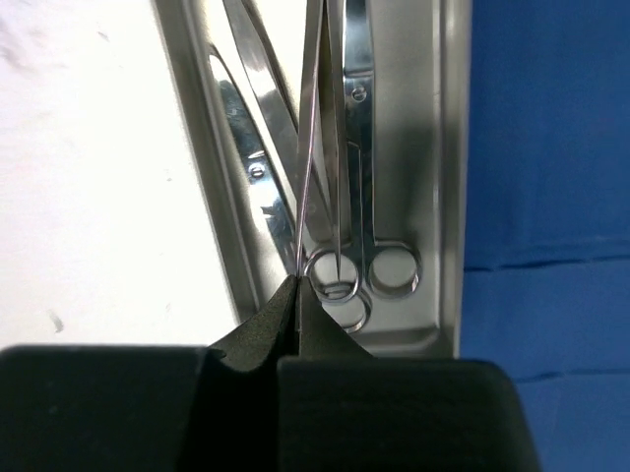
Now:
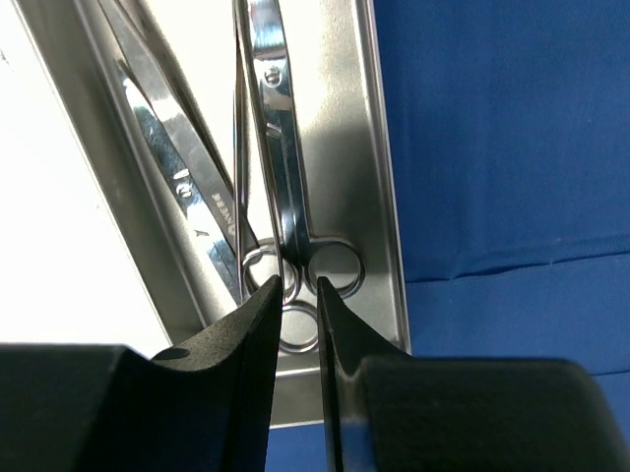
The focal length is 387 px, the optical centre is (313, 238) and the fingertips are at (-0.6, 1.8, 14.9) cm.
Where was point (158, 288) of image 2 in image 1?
[229, 263]
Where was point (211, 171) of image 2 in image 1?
[295, 152]
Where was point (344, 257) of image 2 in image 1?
[402, 258]
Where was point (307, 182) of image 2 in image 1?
[377, 186]
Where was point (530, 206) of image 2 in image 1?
[575, 205]
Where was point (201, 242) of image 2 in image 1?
[265, 220]
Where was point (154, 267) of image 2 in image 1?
[225, 241]
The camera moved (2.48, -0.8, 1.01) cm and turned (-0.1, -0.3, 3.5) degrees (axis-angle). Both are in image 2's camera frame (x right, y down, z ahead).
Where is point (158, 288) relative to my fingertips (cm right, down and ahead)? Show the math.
Same point in image 1: (229, 263)
Lens distortion: small
Without the rotation = (229, 263) rotated by (0.1, 0.3, -3.5) degrees = (233, 267)
Shift in x = 233 − 158 = 75 px
Pixels from centre = 233 − 313 = -80 px
Depth = (focal length × move right − pixels from centre × move ahead) ÷ shift = (387 × 2.48 − (-80) × 1.01) ÷ 75 = (959.76 − (-80.8)) ÷ 75 = 1040.56 ÷ 75 = 13.9 cm
Right of the camera = (x − centre x) × depth ÷ focal length = (158 − 313) × 13.9 ÷ 387 = -5.6 cm
Down from the camera = (y − centre y) × depth ÷ focal length = (288 − 238) × 13.9 ÷ 387 = 1.8 cm
Offset = (right, down, depth) − fingertips = (-5.6, 1.8, 13.9) − (-0.6, 1.8, 14.9) = (-5.0, 0.0, -1.0) cm
Would closing now pinch that exact spot? maybe
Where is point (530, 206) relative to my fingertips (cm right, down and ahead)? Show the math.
Same point in image 1: (575, 205)
Lens distortion: small
Without the rotation = (575, 205) rotated by (0.1, 0.3, -3.5) degrees = (575, 188)
Shift in x = 575 − 530 = 45 px
Pixels from centre = 575 − 313 = 262 px
Depth = (focal length × move right − pixels from centre × move ahead) ÷ shift = (387 × 2.48 − 262 × 1.01) ÷ 45 = (959.76 − 264.62) ÷ 45 = 695.14 ÷ 45 = 15.4 cm
Right of the camera = (x − centre x) × depth ÷ focal length = (530 − 313) × 15.4 ÷ 387 = 8.6 cm
Down from the camera = (y − centre y) × depth ÷ focal length = (206 − 238) × 15.4 ÷ 387 = -1.3 cm
Offset = (right, down, depth) − fingertips = (8.6, -1.3, 15.4) − (-0.6, 1.8, 14.9) = (9.2, -3.1, 0.5) cm
Would closing now pinch that exact spot? no
